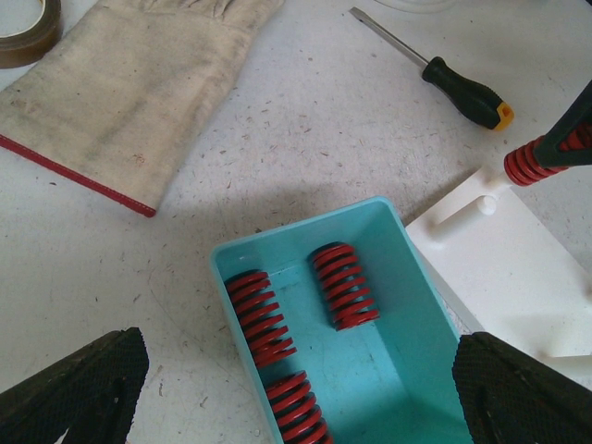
Input: Estimate how far from the lens the surface at x=372, y=393 is.
Options: 23.4 cm | 15.9 cm
Output: 23.4 cm
Input: camera to the surface at x=558, y=179 distance pls
Options: 36.2 cm | 17.8 cm
Output: 36.2 cm
Input: The surface at x=113, y=277 — depth?
Options: 22.6 cm | 13.7 cm
Output: 22.6 cm
Input: What's the distance between the surface at x=154, y=400 and the surface at x=372, y=393?
Options: 13.4 cm | 22.7 cm
Output: 13.4 cm
